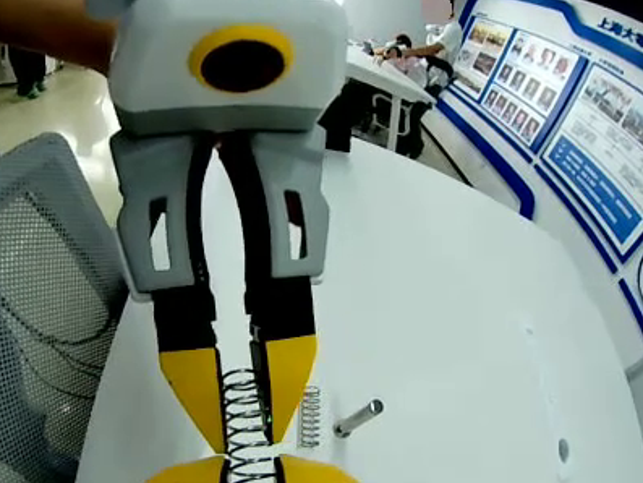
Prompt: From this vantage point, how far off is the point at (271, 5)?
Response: about 7.2 centimeters

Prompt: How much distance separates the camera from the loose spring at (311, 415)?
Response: about 26.0 centimeters

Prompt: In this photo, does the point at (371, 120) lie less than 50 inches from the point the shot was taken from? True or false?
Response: false

